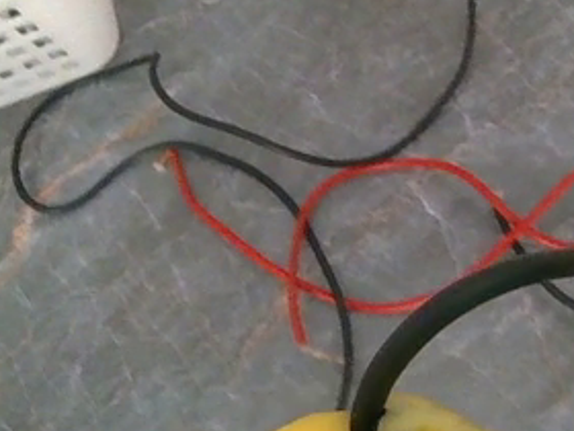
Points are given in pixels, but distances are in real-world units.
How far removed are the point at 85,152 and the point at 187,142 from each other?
0.043 meters

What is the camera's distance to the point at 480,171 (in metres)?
0.302

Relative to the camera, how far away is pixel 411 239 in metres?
0.298

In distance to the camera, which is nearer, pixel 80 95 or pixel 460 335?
pixel 460 335

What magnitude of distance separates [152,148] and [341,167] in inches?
3.07

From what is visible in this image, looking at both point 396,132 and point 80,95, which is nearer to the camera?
point 396,132

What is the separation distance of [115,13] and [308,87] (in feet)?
0.274

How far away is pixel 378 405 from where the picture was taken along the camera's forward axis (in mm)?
89

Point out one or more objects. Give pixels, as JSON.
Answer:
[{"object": "black cable", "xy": [509, 263]}]

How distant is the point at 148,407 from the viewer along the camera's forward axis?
296 mm

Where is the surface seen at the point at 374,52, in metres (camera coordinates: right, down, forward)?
(0.036, -0.068, 0.330)

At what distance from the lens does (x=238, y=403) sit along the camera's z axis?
29.0cm

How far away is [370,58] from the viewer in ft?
1.081

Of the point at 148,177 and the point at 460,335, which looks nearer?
the point at 460,335

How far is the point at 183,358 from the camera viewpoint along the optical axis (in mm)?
300

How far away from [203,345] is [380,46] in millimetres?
139

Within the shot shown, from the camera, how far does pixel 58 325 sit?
0.315m

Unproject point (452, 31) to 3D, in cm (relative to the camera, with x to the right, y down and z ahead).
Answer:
(6.9, -7.6, 32.6)
